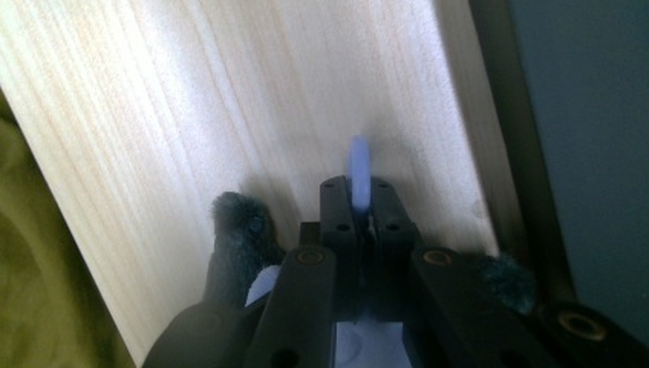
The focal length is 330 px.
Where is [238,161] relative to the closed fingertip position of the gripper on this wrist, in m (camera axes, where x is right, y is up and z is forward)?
(-0.038, 0.014, 0.003)

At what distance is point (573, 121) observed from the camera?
0.304 ft

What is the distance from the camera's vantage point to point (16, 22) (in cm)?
11.6

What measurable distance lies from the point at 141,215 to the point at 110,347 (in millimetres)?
137

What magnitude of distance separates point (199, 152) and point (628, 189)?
13.3 centimetres

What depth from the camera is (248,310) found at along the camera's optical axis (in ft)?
0.204

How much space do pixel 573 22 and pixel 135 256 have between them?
0.165 m

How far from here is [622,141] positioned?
92 mm

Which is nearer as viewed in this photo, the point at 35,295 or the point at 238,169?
the point at 238,169

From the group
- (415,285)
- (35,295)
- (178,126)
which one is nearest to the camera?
(415,285)

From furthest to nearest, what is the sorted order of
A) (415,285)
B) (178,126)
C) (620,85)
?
(178,126), (620,85), (415,285)

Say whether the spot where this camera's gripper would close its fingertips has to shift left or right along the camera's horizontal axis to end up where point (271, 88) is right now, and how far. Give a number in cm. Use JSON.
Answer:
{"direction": "left", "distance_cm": 2.6}

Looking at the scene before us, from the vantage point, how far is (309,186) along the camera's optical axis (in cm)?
11.3

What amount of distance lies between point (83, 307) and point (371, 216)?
197 mm

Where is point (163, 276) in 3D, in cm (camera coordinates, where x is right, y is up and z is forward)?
(-6.5, -3.7, 13.3)

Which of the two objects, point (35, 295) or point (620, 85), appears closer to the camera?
point (620, 85)

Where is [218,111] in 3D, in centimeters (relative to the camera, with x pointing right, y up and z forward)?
(-3.5, 2.4, 11.1)

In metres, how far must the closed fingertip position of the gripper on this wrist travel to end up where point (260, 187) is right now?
0.031

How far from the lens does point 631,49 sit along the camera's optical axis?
86mm

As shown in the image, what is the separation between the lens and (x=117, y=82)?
115mm

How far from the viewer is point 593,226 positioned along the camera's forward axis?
98 millimetres

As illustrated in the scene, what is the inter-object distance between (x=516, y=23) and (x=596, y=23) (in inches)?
0.76

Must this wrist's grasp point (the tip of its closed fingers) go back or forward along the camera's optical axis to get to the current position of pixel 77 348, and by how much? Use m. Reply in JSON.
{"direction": "forward", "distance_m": 0.081}

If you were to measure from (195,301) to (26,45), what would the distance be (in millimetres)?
111

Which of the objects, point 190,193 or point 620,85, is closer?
point 620,85

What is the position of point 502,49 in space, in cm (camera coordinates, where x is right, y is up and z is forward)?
(4.9, 3.7, 9.1)

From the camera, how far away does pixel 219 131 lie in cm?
11.3
